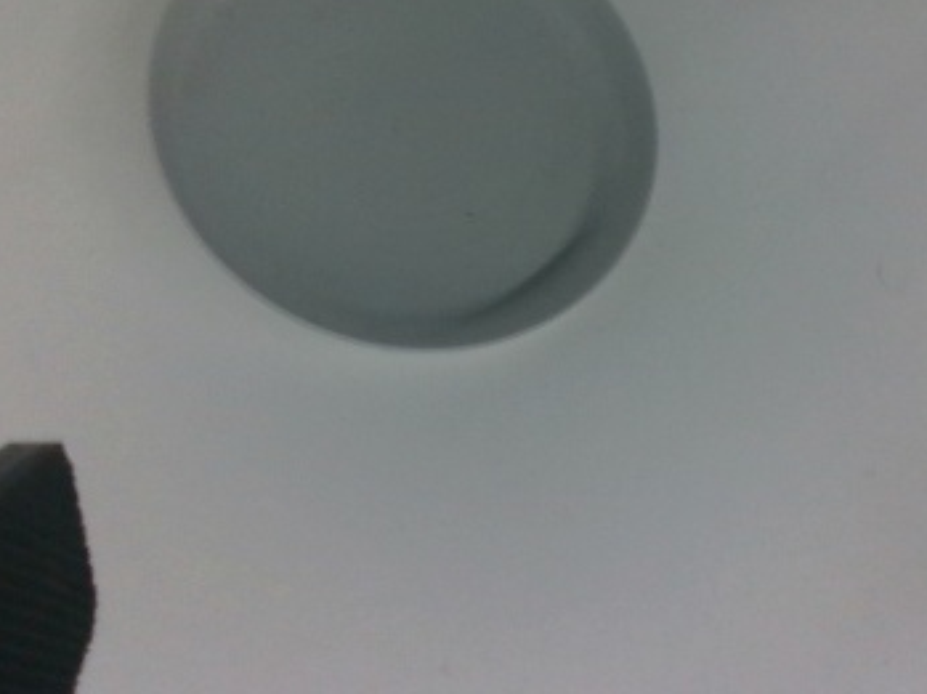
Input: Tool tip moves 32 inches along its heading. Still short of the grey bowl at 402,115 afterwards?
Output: No.
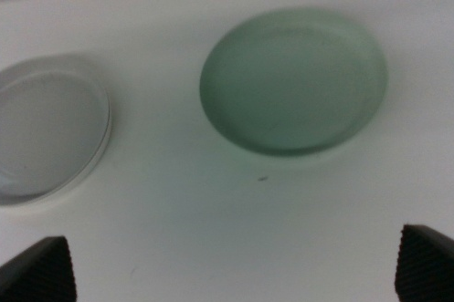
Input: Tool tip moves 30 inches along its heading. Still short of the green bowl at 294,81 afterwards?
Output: No.
